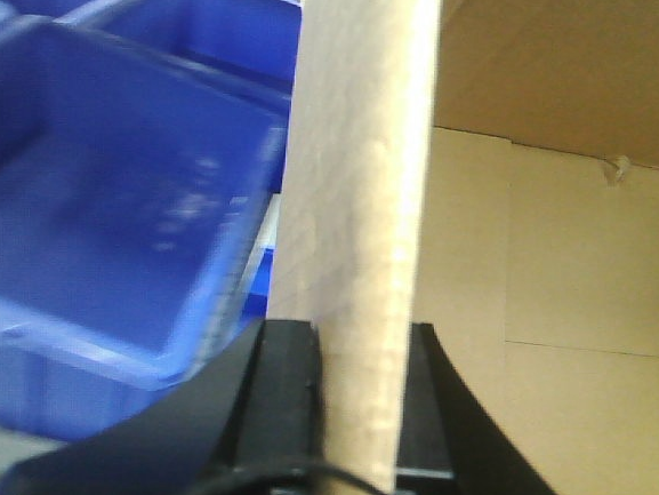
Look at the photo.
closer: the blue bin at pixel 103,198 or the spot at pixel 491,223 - The spot at pixel 491,223.
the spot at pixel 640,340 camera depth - 36 cm.
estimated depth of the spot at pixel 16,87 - 68 cm.
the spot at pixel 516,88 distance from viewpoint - 31 cm.
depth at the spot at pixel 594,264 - 37 cm.
